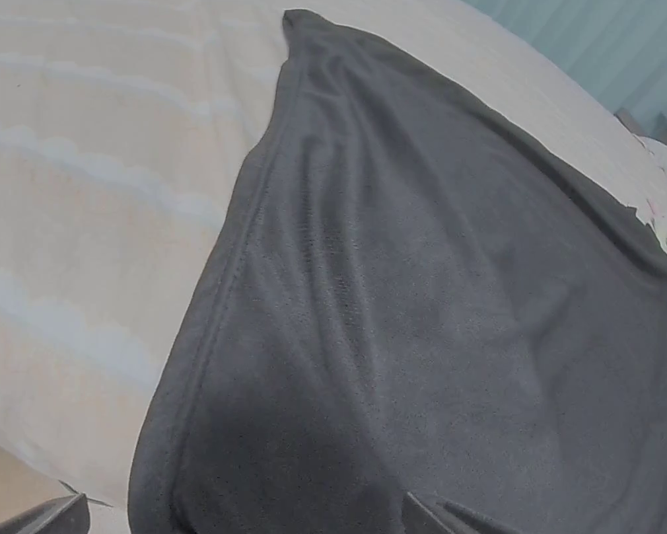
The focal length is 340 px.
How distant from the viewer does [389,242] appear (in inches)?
7.15

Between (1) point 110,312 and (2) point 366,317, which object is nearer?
(1) point 110,312

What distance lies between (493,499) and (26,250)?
0.773ft

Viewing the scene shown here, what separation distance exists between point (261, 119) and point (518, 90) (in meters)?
0.495

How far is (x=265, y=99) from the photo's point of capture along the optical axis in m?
0.225

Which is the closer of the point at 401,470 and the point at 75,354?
the point at 75,354

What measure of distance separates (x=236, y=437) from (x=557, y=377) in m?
0.184

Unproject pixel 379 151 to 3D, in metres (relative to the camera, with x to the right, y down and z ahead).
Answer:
(0.031, -0.073, 0.223)

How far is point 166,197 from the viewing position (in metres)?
0.149

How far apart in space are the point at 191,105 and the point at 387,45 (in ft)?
0.743

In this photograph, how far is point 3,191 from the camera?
11.5 centimetres

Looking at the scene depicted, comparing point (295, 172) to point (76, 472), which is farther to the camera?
point (295, 172)

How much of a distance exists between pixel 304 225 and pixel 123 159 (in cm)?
9.7

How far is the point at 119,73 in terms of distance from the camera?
19.0cm

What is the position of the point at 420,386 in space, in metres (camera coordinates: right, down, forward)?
(0.039, 0.050, 0.145)

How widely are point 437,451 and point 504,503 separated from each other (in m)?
0.049

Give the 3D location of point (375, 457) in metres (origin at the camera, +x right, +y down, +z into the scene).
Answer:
(0.019, 0.072, 0.122)

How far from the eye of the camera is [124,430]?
9.8 cm

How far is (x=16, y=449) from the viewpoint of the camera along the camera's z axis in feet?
0.309

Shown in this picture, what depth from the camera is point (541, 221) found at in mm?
275

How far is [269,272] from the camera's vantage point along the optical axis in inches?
5.71

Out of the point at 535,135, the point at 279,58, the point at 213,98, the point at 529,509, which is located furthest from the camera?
the point at 535,135

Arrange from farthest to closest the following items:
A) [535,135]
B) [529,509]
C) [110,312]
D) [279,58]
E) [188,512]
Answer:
[535,135] → [279,58] → [529,509] → [110,312] → [188,512]
